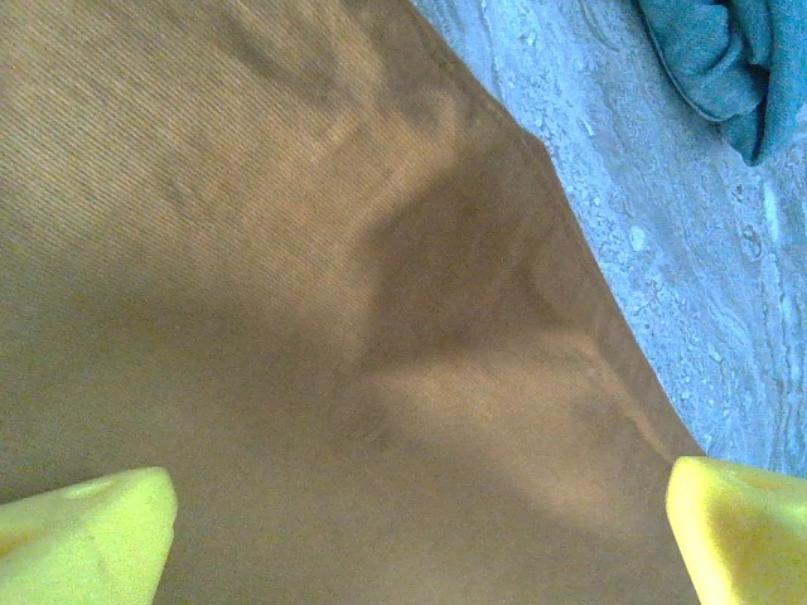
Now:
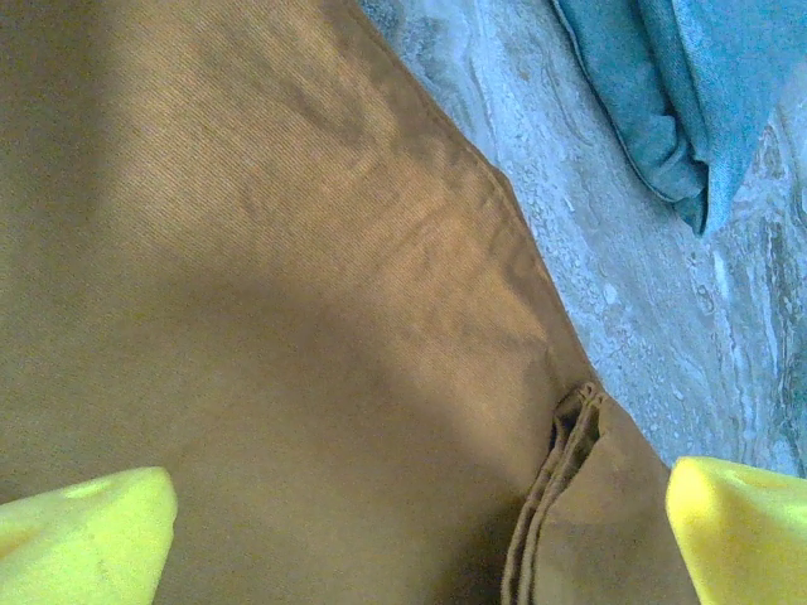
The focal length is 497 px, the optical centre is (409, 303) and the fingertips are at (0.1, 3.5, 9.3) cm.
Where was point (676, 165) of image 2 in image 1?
[726, 73]
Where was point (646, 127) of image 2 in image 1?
[689, 23]
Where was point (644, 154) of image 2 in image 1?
[686, 59]
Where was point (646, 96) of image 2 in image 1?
out of view
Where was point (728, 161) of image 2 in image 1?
[796, 64]
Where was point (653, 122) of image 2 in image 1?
[699, 15]
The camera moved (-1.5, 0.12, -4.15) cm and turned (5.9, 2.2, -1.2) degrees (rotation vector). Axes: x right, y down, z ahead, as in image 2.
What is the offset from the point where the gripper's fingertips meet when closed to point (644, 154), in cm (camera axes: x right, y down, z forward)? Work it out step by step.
Same point in image 1: (686, 59)
Lens distortion: small
With the camera's turn undone = (686, 59) rotated by (-5.9, -2.2, 1.2) degrees = (655, 129)
Disparity in y = 129 - 154 = -25 px
Pixels from centre = 129 - 303 = -174 px
Depth = (focal length * move down - pixels from centre * move ahead) / disparity = (497 * 0.12 - (-174) * (-4.15)) / (-25) = (59.64 - 722.1) / (-25) = -662.46 / (-25) = 26.5 cm
Right of the camera ≈ 12.7 cm
Down from the camera ≈ -8.0 cm
Offset = (right, down, depth) - fingertips = (12.7, -8.0, 26.5) - (0.1, 3.5, 9.3) = (12.6, -11.5, 17.2) cm
Between the fingers? no
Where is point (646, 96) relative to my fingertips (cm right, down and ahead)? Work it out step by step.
Same point in image 1: out of view, so can't triangulate
Estimated depth ≈ 24.6 cm
Right of the camera ≈ 11.9 cm
Down from the camera ≈ -10.4 cm
Offset = (right, down, depth) - fingertips = (11.9, -10.4, 24.6) - (0.1, 3.5, 9.3) = (11.8, -13.9, 15.3) cm
Between the fingers? no
